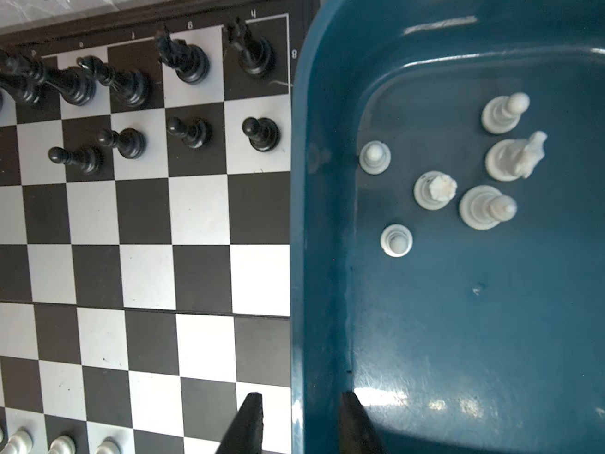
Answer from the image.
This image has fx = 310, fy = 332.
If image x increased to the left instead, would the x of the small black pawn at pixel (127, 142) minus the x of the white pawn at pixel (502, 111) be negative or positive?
Positive.
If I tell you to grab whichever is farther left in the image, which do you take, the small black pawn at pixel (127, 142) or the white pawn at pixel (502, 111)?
The small black pawn.
